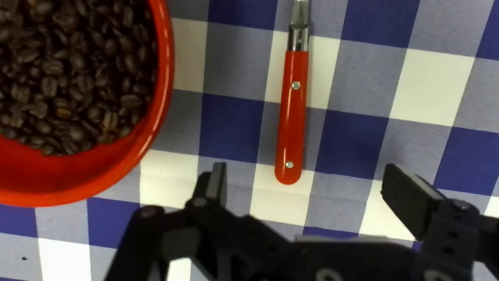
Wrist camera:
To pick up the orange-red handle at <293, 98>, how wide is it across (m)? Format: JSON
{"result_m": 0.016}
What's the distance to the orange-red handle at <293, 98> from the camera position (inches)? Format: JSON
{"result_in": 6.9}
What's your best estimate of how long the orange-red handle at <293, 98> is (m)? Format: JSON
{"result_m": 0.085}
